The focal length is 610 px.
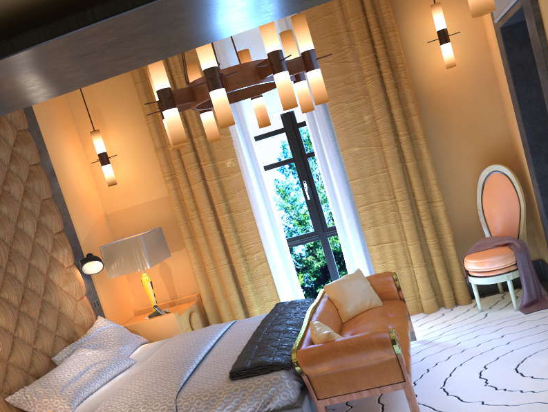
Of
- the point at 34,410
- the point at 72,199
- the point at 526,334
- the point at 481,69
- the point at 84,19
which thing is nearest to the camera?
the point at 84,19

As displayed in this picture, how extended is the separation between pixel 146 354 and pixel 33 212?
1.44m

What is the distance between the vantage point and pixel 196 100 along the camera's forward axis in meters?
3.65

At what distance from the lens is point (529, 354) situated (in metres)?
3.93

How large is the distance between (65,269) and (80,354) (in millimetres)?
844

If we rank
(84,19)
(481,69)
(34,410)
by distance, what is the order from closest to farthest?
(84,19)
(34,410)
(481,69)

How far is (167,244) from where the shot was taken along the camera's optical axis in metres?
6.09

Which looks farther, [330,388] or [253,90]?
[253,90]

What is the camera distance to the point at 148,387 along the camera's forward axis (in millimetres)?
3839

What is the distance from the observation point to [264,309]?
5.83m

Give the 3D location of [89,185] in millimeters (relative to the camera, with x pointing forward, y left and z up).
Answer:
(6062, 1790, 197)

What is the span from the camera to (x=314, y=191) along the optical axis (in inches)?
236

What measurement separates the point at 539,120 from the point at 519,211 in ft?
2.94

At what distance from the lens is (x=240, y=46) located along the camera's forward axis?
5.93 meters

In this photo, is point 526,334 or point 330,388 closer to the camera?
point 330,388

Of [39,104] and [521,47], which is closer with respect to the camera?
[521,47]

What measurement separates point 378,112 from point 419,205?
883 millimetres

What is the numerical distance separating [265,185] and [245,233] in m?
0.49

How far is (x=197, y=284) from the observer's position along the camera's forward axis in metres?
5.87

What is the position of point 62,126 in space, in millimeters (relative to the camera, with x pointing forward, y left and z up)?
(5905, 1983, 742)

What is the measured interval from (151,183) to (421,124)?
8.61 ft

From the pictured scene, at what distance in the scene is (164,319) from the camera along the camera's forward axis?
5.43m

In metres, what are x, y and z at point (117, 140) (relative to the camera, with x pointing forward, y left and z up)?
(6.06, 1.52, 0.63)
